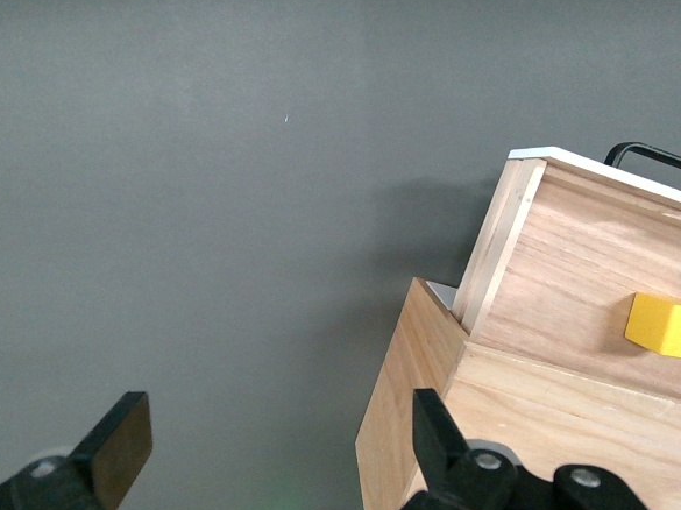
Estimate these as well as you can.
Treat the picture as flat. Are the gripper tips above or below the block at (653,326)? In the picture, the gripper tips are below the block at (653,326).
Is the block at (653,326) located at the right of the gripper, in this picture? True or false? True.
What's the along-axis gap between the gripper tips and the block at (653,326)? It's 10.4 in.
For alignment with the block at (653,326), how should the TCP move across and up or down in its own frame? Go 13.3 in to the right and 1.4 in down.
